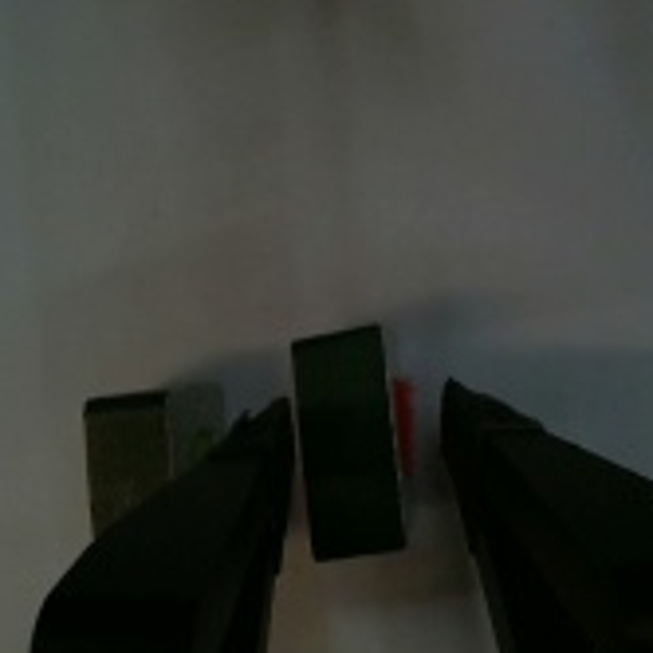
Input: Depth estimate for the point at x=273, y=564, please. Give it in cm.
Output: Approx. 12.7 centimeters
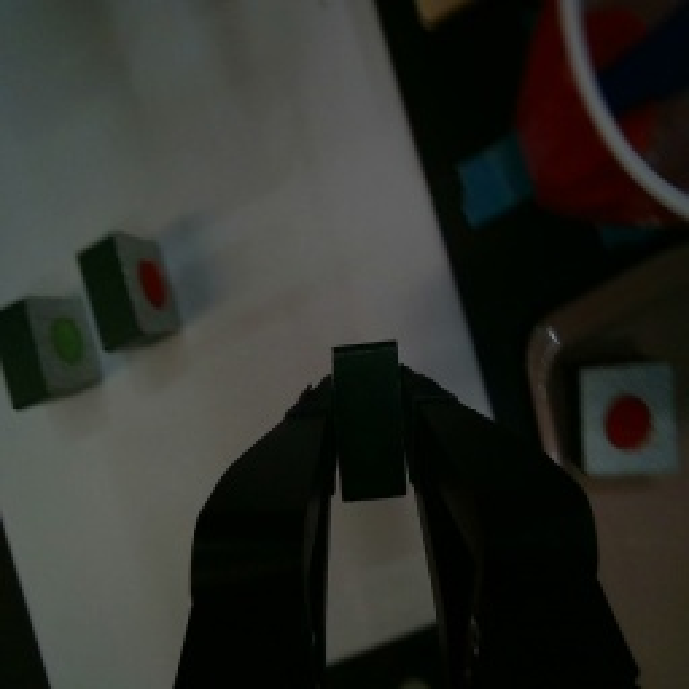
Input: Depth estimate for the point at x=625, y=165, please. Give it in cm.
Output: Approx. 9.7 centimeters
